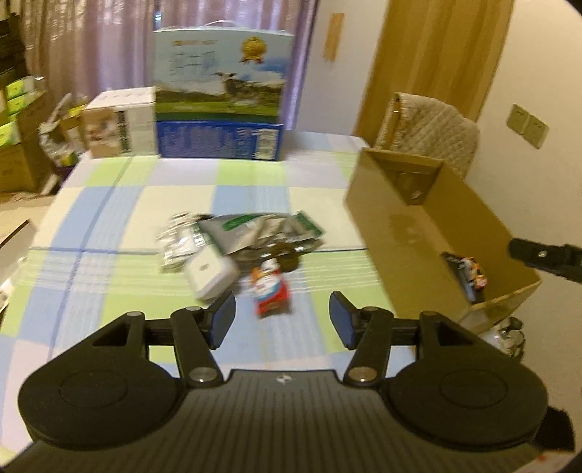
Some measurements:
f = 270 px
> Give me the depth of the spot at (x=483, y=151). Use a full sentence.
The depth of the spot at (x=483, y=151) is 0.78 meters.
> Would you say the spot at (x=182, y=168) sits under 0.4 meters away from the camera?
Nope.
> how far away is the spot at (x=413, y=23) from the camera in this shot
Use a full sentence.
The spot at (x=413, y=23) sits 0.55 meters from the camera.
